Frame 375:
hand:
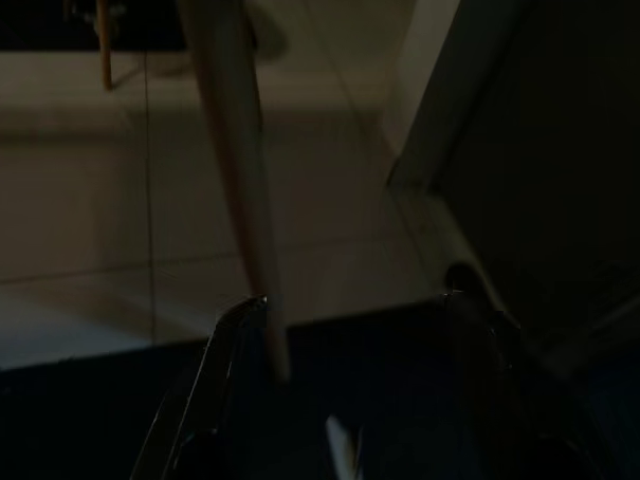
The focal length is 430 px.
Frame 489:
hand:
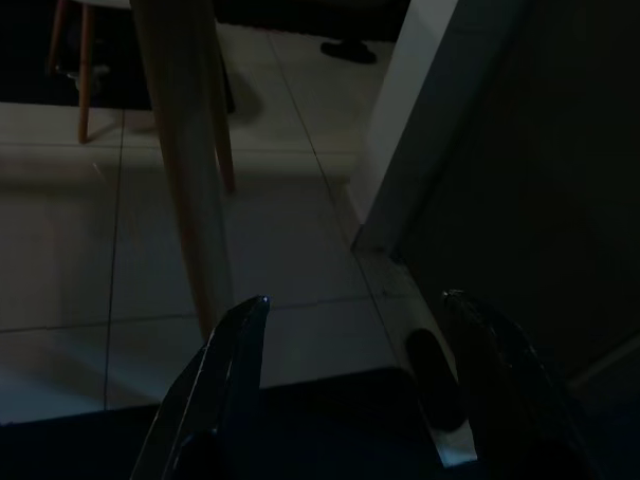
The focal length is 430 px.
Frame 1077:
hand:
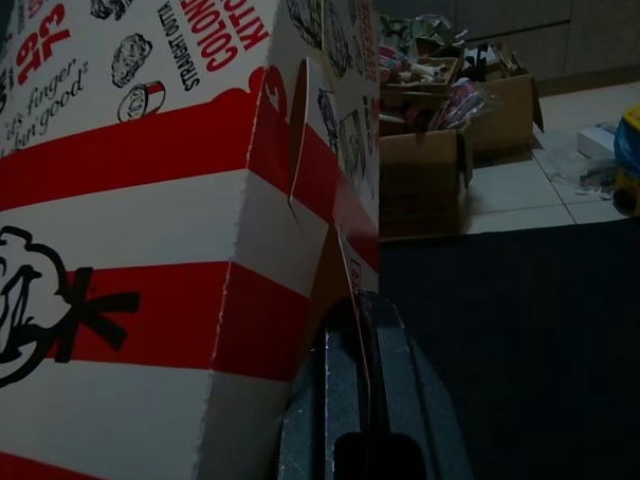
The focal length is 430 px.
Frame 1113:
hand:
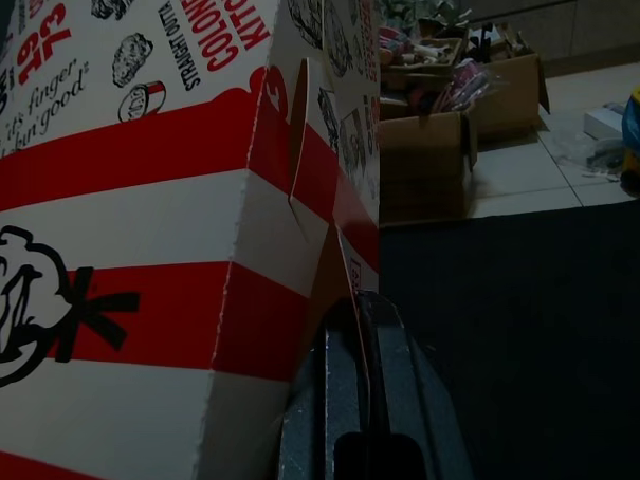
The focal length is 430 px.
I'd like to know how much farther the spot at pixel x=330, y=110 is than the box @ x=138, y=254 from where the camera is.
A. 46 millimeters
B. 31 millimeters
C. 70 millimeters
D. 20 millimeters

B

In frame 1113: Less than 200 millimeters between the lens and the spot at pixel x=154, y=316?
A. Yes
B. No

A

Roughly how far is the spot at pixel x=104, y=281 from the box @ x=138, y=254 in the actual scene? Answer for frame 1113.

10 millimeters.

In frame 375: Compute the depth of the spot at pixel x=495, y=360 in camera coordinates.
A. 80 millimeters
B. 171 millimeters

A

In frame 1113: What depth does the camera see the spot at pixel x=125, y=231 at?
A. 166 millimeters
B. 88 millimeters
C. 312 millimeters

B

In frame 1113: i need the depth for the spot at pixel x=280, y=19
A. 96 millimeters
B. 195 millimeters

A

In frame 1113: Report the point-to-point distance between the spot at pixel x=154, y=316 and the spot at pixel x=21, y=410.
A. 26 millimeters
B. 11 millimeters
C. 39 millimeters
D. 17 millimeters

C

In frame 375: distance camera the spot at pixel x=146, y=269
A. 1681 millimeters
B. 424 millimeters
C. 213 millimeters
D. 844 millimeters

D

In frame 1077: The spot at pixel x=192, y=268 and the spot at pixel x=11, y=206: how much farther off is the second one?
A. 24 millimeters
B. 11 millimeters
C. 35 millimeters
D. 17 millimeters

C

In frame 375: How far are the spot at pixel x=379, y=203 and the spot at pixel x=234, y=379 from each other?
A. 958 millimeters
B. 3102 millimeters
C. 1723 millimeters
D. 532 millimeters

A

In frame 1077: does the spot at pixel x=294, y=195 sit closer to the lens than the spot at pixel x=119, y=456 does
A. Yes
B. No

B

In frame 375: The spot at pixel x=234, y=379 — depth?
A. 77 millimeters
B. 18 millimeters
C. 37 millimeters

A

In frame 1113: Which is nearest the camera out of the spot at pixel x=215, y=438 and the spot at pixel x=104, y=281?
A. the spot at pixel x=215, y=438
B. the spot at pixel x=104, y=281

A

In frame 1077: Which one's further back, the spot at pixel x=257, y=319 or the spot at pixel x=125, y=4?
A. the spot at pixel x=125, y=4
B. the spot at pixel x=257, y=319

A

